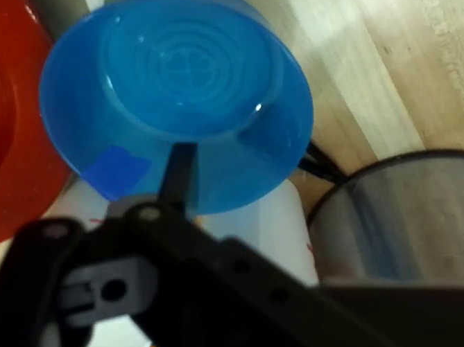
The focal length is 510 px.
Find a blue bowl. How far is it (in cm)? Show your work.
Pixel: (170, 71)
Edges: (84, 179), (269, 31)
Span in pixels = √((269 - 84)² + (179 - 31)²) = 237 px
True span ≈ 11.5 cm
Distance = focal length · true span / span in pixels = 510 · 11.5 / 237 = 24.7 cm
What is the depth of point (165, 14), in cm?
24.6
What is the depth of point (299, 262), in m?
0.247
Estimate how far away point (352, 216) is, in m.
0.286
